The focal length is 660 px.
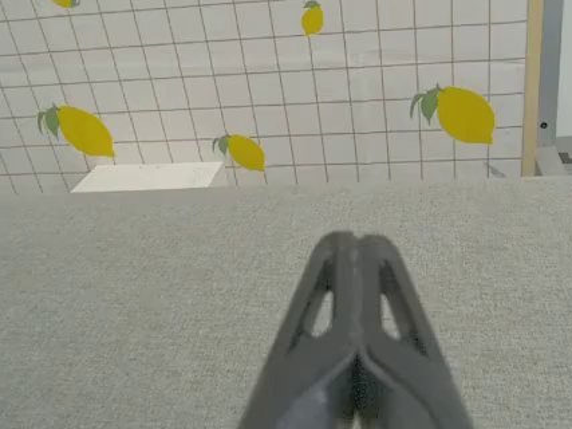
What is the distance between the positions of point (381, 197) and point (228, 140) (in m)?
0.614

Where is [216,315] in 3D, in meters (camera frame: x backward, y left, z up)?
(-0.349, 0.035, -0.052)

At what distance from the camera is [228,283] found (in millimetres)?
373

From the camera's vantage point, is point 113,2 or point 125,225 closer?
point 125,225

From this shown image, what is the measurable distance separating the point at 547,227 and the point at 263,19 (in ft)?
2.083

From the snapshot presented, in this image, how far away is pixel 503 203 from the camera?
0.418 m

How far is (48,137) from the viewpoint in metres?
1.099

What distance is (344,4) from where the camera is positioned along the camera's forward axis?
88.7 cm

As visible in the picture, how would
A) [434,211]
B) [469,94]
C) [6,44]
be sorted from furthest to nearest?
[6,44]
[469,94]
[434,211]

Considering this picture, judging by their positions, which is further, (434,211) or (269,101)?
(269,101)

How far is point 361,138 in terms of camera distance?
3.230 feet

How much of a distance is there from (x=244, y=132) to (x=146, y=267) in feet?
2.089

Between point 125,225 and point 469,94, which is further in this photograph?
point 469,94

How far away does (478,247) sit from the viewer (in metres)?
0.372

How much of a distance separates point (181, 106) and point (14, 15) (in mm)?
277

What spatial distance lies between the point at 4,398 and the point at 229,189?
21.9 cm

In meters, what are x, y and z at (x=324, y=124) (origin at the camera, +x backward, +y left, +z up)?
(-0.983, -0.060, 0.135)

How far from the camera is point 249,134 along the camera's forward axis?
1.020m

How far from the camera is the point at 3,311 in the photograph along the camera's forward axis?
0.382 m

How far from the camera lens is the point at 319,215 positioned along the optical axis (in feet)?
1.416

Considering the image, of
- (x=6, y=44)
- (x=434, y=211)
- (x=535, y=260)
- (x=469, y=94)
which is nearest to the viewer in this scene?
(x=535, y=260)

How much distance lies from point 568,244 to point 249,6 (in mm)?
665

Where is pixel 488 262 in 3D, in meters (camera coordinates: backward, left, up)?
(-0.358, -0.111, -0.026)
